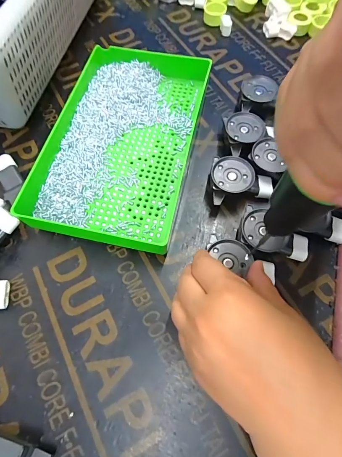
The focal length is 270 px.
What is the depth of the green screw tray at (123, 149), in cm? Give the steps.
Endpoints: (132, 49), (86, 239)
True size ≈ 22.1 cm
Size in pixels = √((132 − 86)² + (239 − 49)²) = 195 px
Depth = focal length × true size / size in pixels = 270 × 22.1 / 195 = 30.6 cm
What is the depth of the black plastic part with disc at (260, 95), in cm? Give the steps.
Endpoints: (239, 93), (277, 93)
True size ≈ 4.7 cm
Size in pixels = 277 − 239 = 38 px
Depth = focal length × true size / size in pixels = 270 × 4.7 / 38 = 33.4 cm
